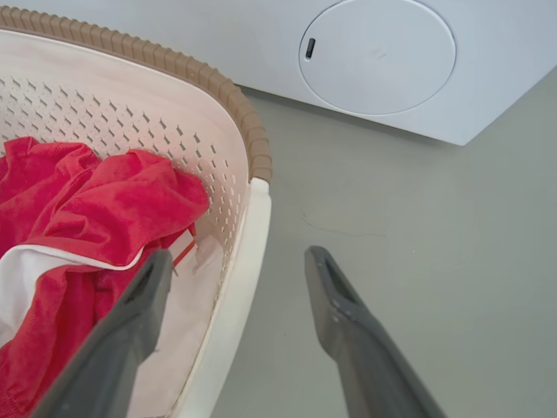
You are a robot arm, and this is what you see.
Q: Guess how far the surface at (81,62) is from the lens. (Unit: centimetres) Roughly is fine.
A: around 21 centimetres
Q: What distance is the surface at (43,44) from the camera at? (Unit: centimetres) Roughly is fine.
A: around 20 centimetres
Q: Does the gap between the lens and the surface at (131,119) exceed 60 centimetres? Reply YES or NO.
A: NO
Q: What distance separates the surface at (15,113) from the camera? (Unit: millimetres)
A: around 244 millimetres
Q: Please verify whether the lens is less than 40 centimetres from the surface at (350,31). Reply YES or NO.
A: YES
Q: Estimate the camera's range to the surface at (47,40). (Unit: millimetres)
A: around 198 millimetres
